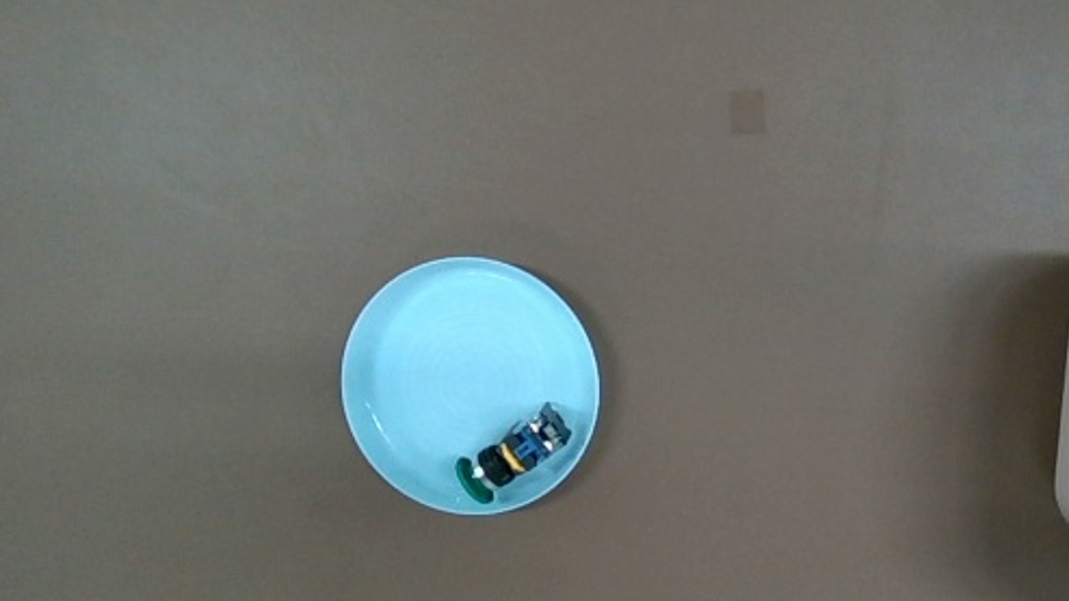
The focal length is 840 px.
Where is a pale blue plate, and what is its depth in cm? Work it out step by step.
Location: (468, 342)
Edge pixels: (342, 385), (598, 385)
Apparent size = 598 - 342 = 256 px
Actual size ~ 18.5 cm
Depth = focal length * actual size / apparent size = 840 * 18.5 / 256 = 60.7 cm
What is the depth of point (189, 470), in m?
0.632
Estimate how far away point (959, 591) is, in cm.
61.0
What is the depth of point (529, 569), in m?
0.627
